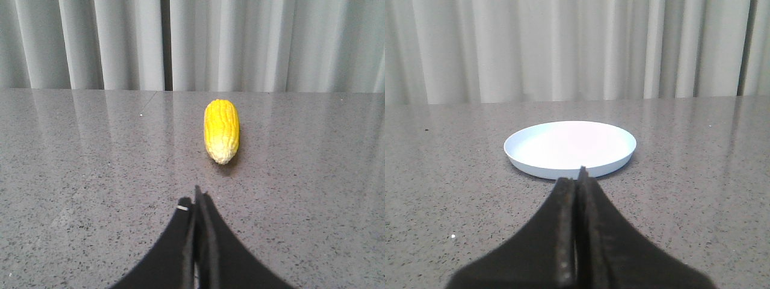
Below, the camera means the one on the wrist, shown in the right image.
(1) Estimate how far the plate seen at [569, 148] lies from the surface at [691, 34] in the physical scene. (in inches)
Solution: 18.9
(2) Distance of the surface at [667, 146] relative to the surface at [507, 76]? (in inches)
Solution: 17.4
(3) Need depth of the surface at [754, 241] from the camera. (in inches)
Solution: 9.7
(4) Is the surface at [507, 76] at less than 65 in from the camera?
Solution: Yes.
